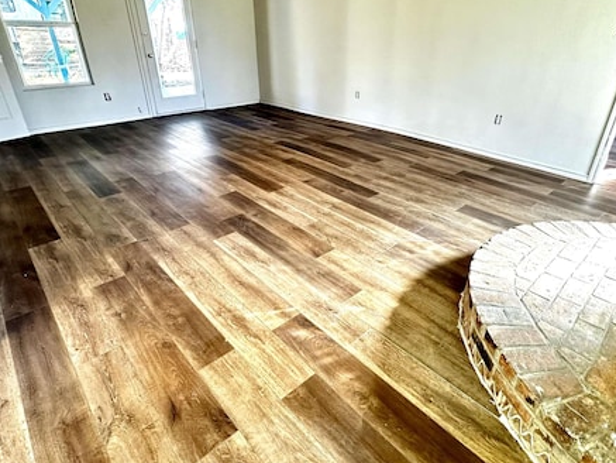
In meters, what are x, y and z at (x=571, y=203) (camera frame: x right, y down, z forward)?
(2.23, -0.24, 2.80)

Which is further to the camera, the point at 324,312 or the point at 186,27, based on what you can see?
the point at 186,27

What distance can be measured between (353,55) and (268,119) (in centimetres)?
162

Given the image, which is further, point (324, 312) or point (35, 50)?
point (35, 50)

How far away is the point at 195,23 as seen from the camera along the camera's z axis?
537 centimetres

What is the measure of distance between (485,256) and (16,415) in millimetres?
2119

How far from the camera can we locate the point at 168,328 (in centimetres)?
173

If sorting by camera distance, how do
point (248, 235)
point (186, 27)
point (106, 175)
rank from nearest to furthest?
1. point (248, 235)
2. point (106, 175)
3. point (186, 27)

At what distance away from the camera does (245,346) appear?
1.62m

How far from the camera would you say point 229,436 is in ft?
4.15

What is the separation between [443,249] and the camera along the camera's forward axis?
7.44 ft

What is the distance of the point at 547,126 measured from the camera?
3273mm

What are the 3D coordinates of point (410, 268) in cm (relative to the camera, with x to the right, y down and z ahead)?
(63, 22, 209)

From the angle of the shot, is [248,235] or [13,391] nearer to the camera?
[13,391]

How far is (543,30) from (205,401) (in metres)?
3.98

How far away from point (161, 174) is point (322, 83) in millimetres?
3069

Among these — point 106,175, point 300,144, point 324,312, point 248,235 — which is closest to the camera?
point 324,312

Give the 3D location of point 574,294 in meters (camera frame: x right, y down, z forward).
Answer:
(1.22, 0.28, 1.53)

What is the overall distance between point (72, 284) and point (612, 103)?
4316mm

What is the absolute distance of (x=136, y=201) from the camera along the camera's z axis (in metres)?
2.97

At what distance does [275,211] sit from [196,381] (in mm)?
1531

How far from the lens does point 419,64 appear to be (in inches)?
160

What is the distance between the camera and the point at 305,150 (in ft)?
13.6
